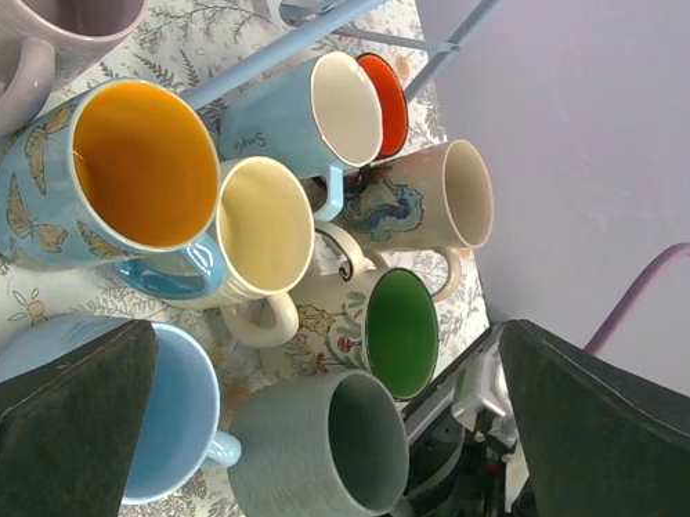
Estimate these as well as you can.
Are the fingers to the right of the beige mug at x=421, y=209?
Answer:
no
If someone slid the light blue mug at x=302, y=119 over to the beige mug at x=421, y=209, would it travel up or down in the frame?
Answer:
down
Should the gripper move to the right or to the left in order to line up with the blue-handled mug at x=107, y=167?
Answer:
left
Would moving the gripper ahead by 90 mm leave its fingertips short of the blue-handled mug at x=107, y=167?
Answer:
yes
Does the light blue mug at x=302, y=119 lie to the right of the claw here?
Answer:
no
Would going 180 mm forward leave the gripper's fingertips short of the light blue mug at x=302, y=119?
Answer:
yes
